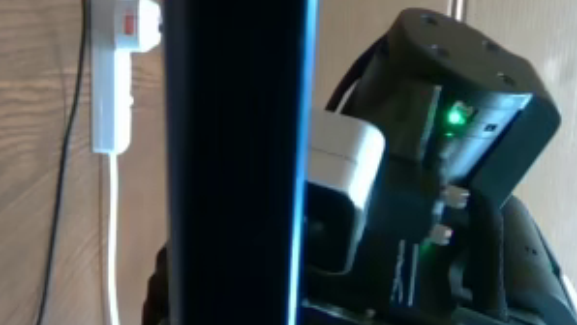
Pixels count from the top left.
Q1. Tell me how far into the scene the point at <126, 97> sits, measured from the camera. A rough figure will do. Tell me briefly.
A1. Maybe 61cm.

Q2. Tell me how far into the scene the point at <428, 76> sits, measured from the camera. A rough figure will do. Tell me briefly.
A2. Maybe 22cm.

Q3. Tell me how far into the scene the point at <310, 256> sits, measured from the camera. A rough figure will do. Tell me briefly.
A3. Maybe 17cm.

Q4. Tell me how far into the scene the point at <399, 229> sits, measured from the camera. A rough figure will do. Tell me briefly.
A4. Maybe 16cm.

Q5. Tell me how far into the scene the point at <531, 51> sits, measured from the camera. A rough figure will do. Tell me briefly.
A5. Maybe 97cm.

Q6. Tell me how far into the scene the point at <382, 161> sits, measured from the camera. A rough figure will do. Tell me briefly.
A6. Maybe 16cm.

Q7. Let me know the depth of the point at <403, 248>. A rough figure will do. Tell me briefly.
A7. Somewhere near 17cm.

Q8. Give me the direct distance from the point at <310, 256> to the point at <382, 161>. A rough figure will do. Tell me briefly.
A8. About 3cm apart.

